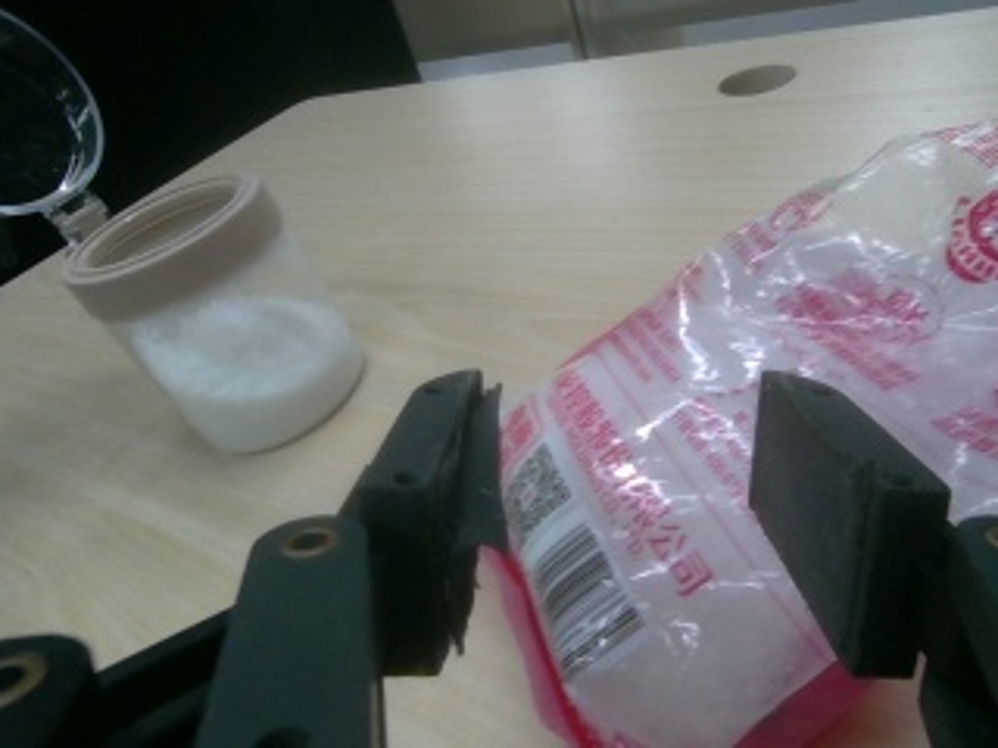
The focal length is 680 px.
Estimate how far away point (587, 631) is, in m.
0.139
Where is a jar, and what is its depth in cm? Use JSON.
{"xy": [191, 275], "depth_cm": 23.7}
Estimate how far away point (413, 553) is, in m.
0.069
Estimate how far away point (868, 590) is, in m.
0.072
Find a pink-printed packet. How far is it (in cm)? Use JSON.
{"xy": [977, 282], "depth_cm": 16.3}
